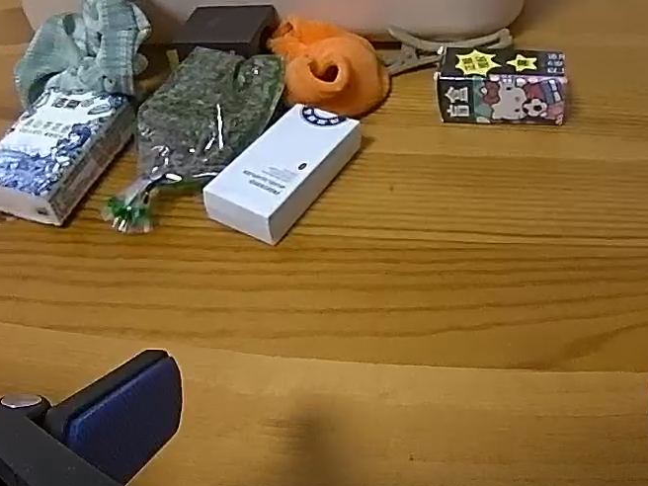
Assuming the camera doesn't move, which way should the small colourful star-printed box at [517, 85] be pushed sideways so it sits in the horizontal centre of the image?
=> left
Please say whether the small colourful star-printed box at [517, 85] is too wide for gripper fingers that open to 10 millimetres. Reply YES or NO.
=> YES
